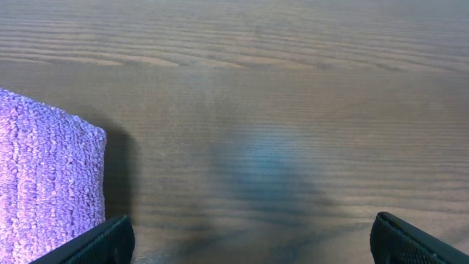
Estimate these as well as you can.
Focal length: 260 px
Query: Report the distance the purple cloth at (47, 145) lies ahead of the fingertips along the gripper's heading. I need it in centimeters. Just the number.
Result: 5.1
Query: Lateral offset, tool tip to the purple cloth (centimeters)? Just the number. Count right as positive.
Result: -10.8
